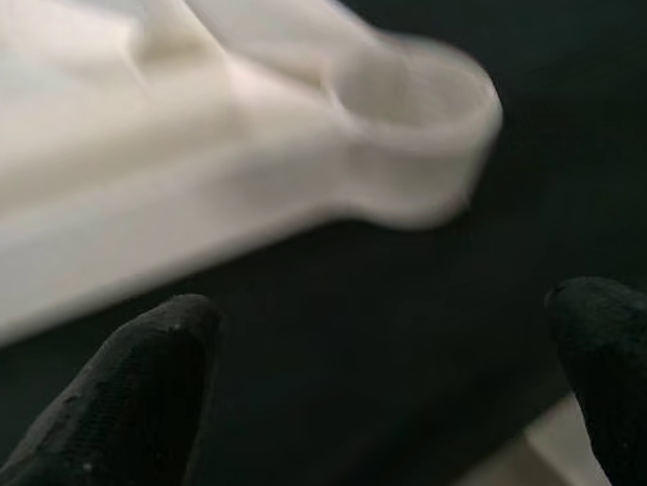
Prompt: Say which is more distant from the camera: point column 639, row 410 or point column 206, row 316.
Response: point column 206, row 316

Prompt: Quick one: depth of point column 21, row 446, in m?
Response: 0.06

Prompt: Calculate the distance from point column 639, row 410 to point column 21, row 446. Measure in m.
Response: 0.08

